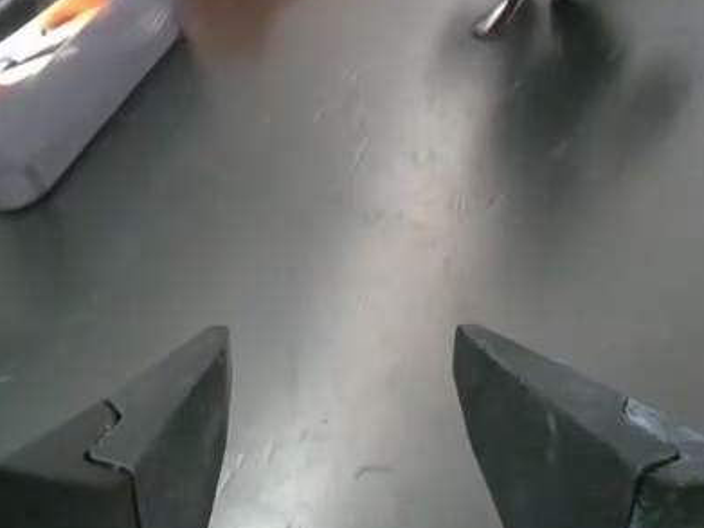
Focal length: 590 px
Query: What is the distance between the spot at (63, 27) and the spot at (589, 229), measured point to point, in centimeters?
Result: They're about 32.4 cm apart.
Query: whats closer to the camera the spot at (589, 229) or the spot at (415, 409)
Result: The spot at (415, 409), by the look of it.
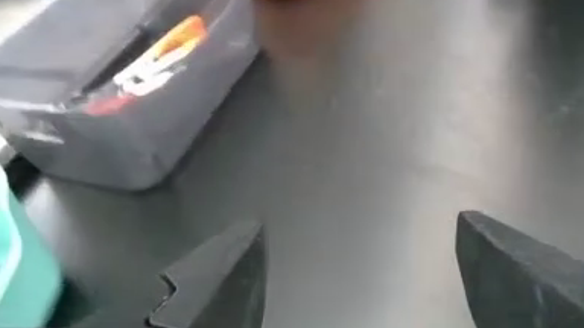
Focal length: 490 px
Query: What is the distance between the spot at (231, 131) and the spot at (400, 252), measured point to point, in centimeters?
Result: They're about 16.1 cm apart.
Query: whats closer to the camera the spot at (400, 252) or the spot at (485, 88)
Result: The spot at (400, 252), by the look of it.
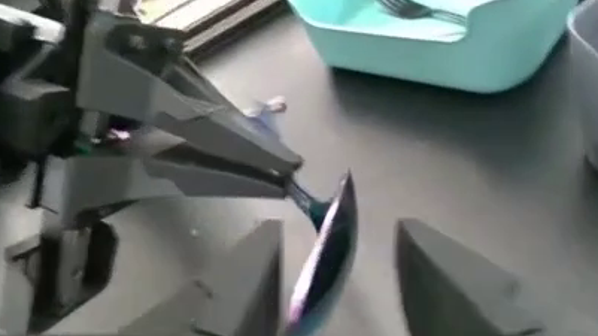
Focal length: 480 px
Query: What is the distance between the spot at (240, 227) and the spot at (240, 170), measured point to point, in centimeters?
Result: They're about 15.0 cm apart.
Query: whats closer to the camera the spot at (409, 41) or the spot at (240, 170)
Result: The spot at (240, 170), by the look of it.
